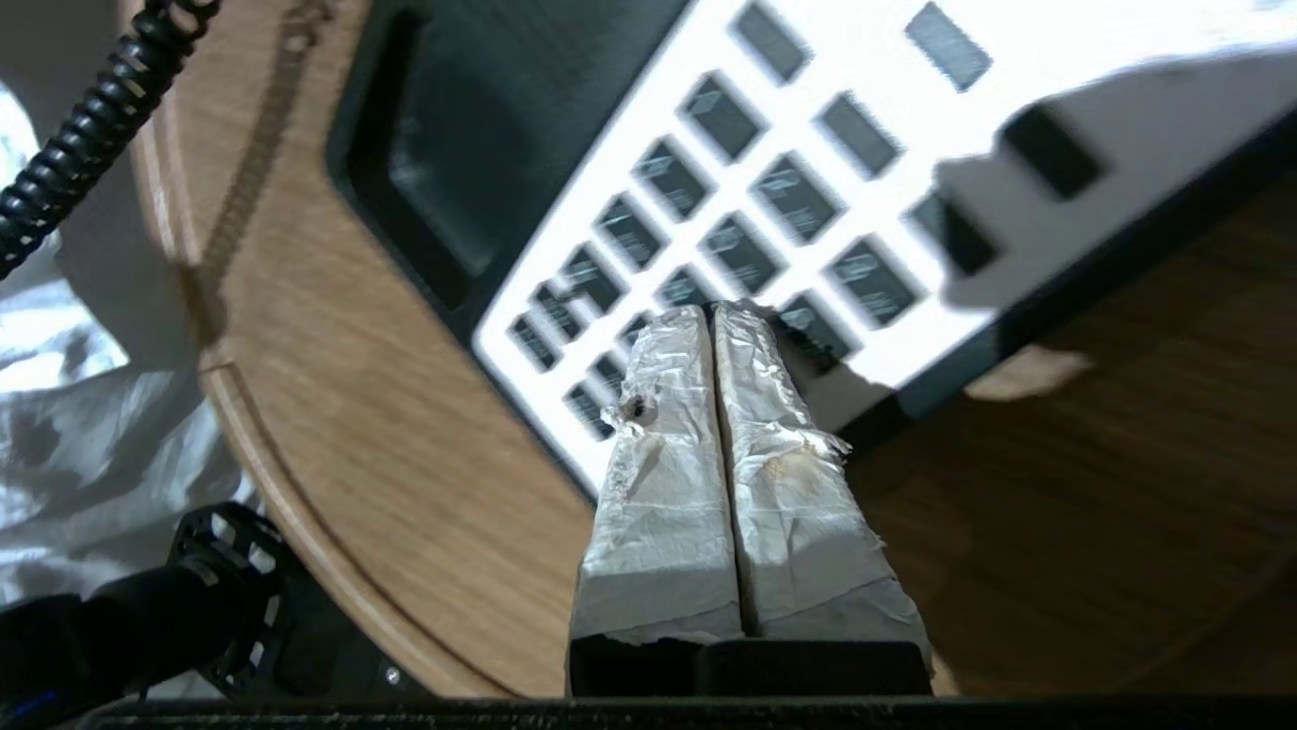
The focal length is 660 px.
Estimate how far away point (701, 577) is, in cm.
7.6
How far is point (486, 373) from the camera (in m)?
0.17
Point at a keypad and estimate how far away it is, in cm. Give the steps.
Pixel: (790, 204)
Opposite edges: (771, 170), (822, 228)
Size in pixels = √((822 - 771)² + (228 - 170)²) = 77 px
True size ≈ 1.3 cm
Distance = focal length · true size / size in pixels = 660 · 1.3 / 77 = 11.1 cm
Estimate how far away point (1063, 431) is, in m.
0.14
